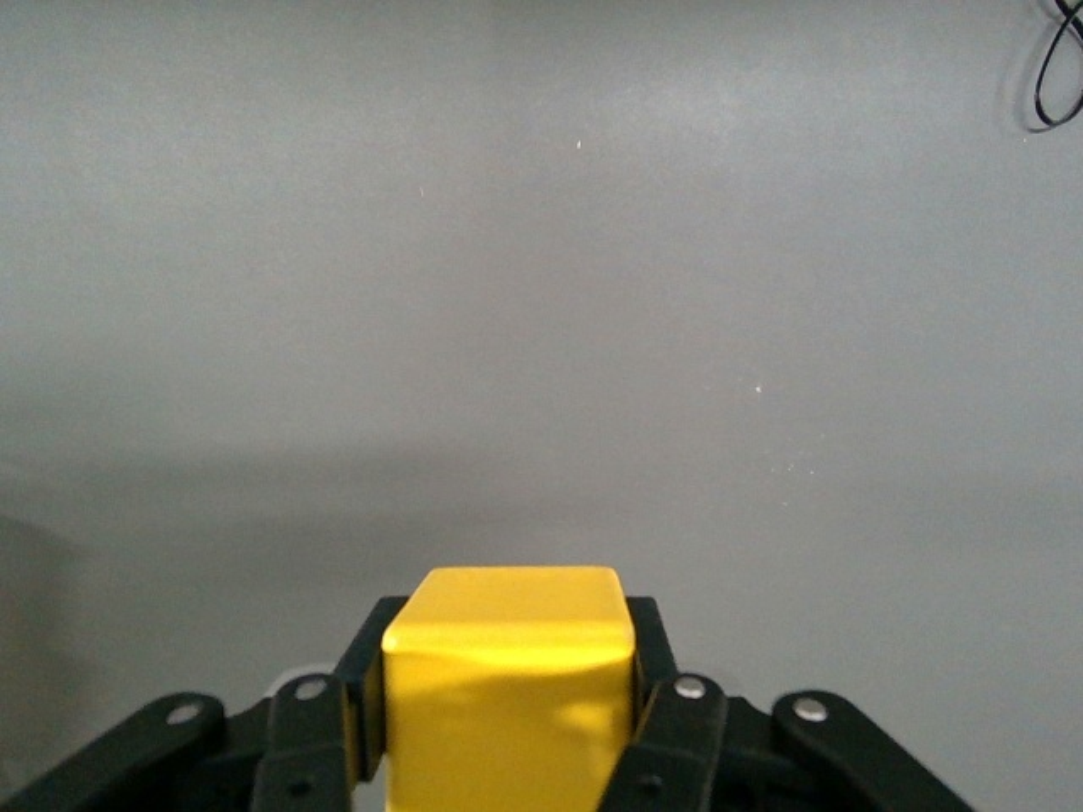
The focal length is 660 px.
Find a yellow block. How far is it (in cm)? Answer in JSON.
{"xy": [505, 658], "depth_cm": 12.5}
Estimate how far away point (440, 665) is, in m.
0.126
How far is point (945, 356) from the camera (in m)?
0.512
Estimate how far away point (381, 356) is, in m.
0.524
